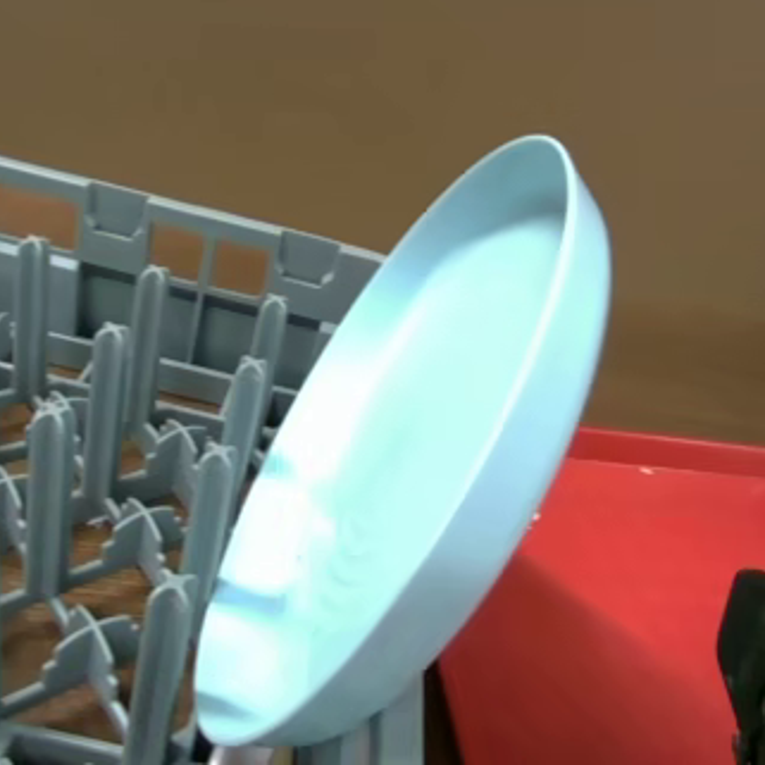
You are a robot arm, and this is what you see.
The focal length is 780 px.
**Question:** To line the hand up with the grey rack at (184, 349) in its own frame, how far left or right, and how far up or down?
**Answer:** 9.1cm to the left / 12.0cm down

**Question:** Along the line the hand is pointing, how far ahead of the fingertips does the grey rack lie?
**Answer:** 30.7cm

